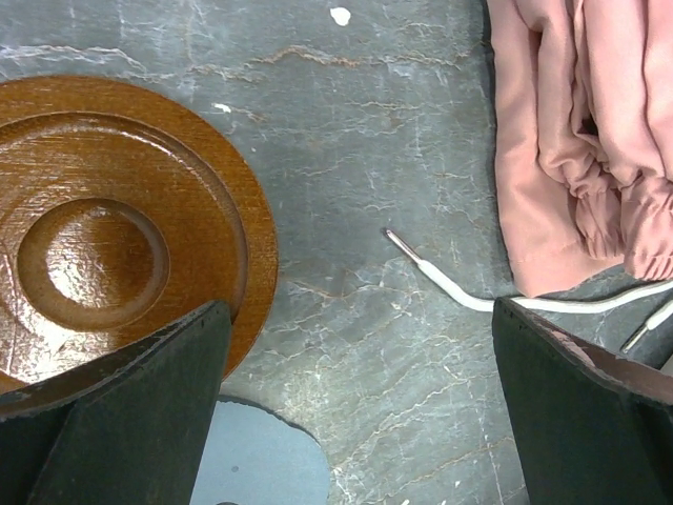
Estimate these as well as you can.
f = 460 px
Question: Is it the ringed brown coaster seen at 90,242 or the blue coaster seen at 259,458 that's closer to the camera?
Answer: the ringed brown coaster

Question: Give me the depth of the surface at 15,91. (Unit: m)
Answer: 0.129 m

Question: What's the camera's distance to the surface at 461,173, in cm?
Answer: 18.7 cm

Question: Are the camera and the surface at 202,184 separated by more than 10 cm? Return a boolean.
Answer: true

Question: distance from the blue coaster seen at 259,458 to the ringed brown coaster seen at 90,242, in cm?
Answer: 9.8 cm

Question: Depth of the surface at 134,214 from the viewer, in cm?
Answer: 14.5 cm

